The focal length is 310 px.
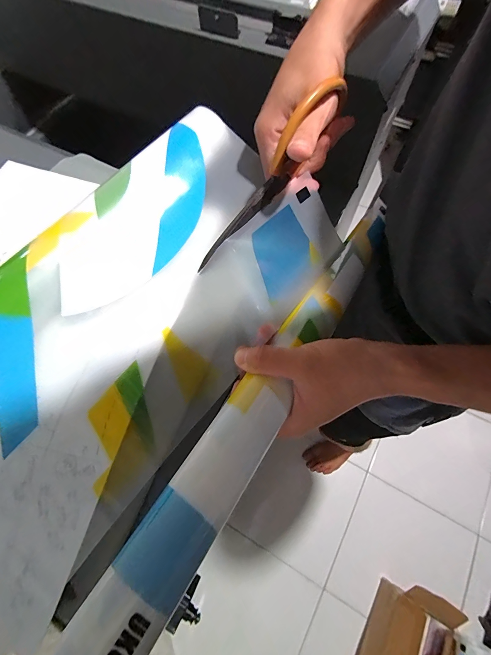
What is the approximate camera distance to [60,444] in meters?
0.256

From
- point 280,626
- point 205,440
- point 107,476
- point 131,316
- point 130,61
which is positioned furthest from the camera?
point 280,626

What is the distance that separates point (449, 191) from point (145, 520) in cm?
33.0

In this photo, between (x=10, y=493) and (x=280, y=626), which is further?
(x=280, y=626)

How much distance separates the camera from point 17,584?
0.759 feet

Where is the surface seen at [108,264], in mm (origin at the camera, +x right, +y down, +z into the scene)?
(-131, -61, 294)

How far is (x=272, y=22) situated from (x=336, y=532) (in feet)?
4.174

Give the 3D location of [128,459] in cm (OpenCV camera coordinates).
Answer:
(-9.6, 10.7, 25.0)

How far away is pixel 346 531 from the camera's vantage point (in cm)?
101.2

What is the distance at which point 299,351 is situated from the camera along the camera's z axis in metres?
0.237

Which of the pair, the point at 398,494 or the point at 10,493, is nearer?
the point at 10,493

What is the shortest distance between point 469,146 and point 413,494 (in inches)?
45.57

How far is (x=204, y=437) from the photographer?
0.223 m

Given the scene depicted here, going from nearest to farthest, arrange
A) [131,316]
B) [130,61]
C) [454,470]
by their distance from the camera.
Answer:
[131,316]
[130,61]
[454,470]

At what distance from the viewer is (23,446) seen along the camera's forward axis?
256mm

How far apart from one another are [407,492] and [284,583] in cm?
50.5

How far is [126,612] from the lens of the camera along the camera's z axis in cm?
15.3

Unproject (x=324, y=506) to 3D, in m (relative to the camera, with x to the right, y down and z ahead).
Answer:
(0.275, 0.622, 1.068)

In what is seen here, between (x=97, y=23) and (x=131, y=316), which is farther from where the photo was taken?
(x=97, y=23)

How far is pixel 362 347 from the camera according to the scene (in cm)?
25.1

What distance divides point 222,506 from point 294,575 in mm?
1077

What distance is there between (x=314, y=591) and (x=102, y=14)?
148.1cm

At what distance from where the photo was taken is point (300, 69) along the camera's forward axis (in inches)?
10.21
